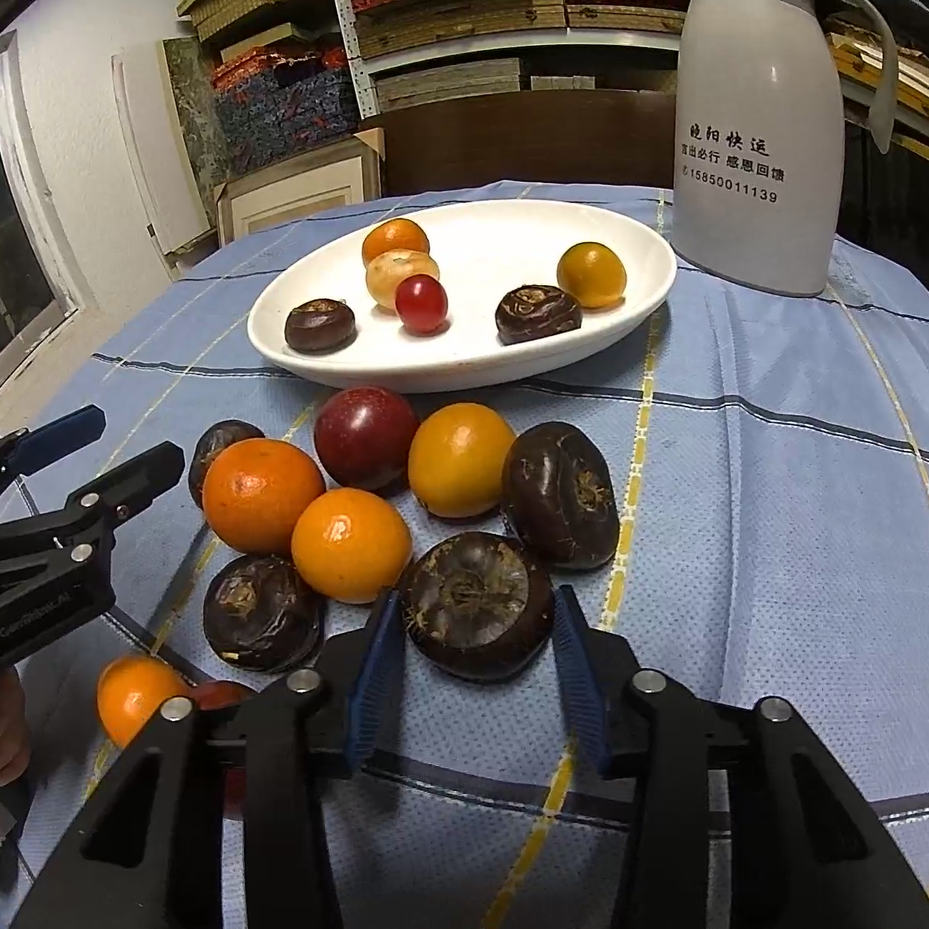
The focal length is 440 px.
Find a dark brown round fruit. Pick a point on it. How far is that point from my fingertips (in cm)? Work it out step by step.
Where the fingertips would meet: at (481, 608), depth ≈ 12.9 cm
Dark brown round fruit: at (481, 617), depth ≈ 11.0 cm
Forward = object depth − fingertip depth = 11.0 − 12.9 = -1.9 cm
Right of the fingertips ≈ 0.0 cm
Down from the fingertips ≈ -0.3 cm
Straight-line distance = √(forward² + right² + down²) = √((-1.9)² + 0.0² + (-0.3)²) = 1.9 cm
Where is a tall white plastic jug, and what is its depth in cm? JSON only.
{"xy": [759, 159], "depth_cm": 17.9}
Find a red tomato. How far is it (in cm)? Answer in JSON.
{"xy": [421, 298], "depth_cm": 20.8}
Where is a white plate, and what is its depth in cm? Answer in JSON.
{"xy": [489, 246], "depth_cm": 30.3}
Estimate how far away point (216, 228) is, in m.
1.122
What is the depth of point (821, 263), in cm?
22.0
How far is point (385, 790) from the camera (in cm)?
9.9
